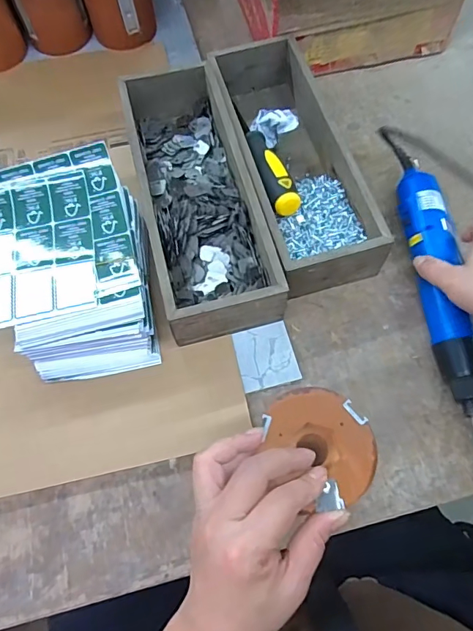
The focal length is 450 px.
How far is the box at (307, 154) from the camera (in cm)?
46.7
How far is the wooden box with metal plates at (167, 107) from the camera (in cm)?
44.6
